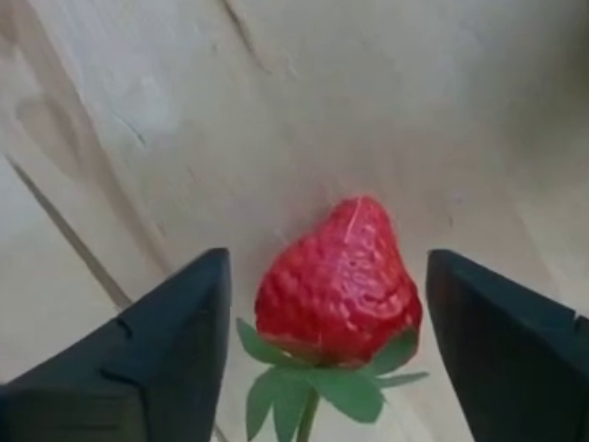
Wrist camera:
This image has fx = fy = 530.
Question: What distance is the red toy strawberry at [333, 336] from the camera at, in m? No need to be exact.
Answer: Measured from the camera, the red toy strawberry at [333, 336] is 0.09m away.

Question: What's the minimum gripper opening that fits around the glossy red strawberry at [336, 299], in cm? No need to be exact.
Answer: To fit around the glossy red strawberry at [336, 299], the fingers should spread 3cm.

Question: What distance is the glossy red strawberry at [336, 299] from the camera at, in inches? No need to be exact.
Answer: The glossy red strawberry at [336, 299] appears at a camera distance of 4in.

